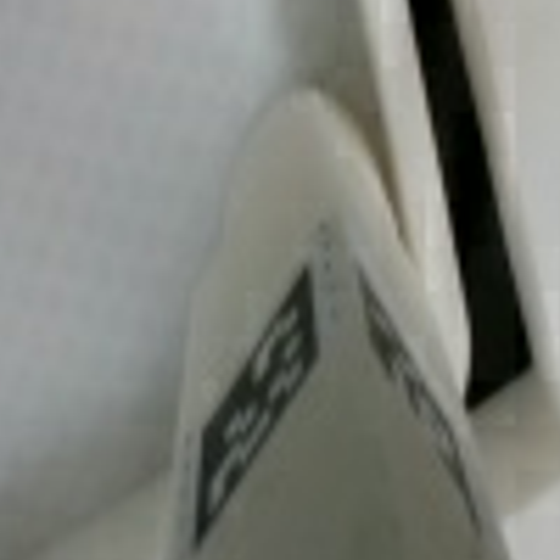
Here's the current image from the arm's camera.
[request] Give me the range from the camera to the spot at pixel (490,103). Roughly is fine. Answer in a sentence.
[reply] The spot at pixel (490,103) sits 16 cm from the camera.
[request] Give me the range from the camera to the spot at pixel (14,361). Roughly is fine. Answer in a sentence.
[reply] The spot at pixel (14,361) sits 19 cm from the camera.
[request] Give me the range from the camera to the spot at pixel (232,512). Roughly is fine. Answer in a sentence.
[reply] The spot at pixel (232,512) sits 9 cm from the camera.
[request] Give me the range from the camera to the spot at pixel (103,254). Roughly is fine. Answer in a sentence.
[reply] The spot at pixel (103,254) sits 18 cm from the camera.
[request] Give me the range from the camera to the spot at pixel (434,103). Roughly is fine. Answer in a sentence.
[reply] The spot at pixel (434,103) sits 18 cm from the camera.
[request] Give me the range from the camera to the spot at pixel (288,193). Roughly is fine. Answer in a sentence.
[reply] The spot at pixel (288,193) sits 12 cm from the camera.
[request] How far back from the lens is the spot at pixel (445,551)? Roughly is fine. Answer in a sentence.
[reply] The camera sees the spot at pixel (445,551) at a depth of 8 cm.
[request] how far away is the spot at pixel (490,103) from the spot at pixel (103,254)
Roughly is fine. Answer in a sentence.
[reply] Measured in 3D, the distance from the spot at pixel (103,254) to the spot at pixel (490,103) is 8 cm.
